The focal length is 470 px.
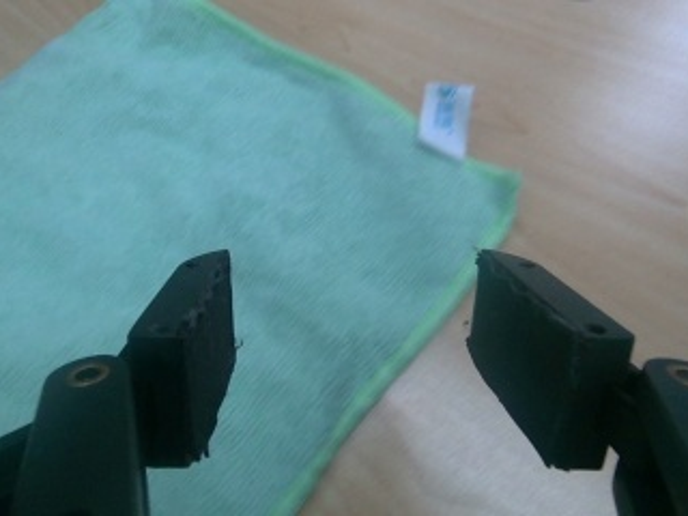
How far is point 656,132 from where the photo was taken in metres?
0.229

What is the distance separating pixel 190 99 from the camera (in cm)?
22.7

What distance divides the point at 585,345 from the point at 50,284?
0.187 meters

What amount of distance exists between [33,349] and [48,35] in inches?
7.15

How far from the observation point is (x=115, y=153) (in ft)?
0.688

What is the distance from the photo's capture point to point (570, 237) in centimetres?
20.0

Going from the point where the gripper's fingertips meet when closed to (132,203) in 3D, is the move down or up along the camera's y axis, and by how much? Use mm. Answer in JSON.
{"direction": "up", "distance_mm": 30}

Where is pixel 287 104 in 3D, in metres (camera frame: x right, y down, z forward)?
(-0.028, -0.075, 0.228)

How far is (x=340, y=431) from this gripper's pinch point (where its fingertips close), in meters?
0.071

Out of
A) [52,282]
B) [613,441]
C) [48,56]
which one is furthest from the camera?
[48,56]

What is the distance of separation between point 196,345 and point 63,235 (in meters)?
0.153

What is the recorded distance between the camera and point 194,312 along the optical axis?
7.4 centimetres

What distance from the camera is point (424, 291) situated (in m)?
0.185

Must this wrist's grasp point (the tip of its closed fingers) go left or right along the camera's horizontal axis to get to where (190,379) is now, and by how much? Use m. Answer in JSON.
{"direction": "left", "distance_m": 0.024}

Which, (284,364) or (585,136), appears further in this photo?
(585,136)

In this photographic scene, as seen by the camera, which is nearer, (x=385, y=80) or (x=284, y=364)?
(x=284, y=364)

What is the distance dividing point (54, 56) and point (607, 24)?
0.300 meters

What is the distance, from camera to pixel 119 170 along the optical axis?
20.5cm

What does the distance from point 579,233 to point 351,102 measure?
0.391ft

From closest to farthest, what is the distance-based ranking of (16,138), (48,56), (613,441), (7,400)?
(613,441) → (7,400) → (16,138) → (48,56)

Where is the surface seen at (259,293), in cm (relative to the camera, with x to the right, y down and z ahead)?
(-3.3, 1.4, 18.1)

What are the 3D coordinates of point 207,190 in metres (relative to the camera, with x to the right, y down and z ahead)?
(-0.060, -0.030, 0.202)

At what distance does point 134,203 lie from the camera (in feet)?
0.648

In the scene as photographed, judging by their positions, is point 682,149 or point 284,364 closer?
point 284,364

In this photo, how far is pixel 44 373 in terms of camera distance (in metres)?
0.162

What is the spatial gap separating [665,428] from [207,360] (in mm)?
64

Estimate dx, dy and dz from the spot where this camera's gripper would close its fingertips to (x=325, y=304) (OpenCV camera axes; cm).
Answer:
(-0.9, 1.1, 6.8)
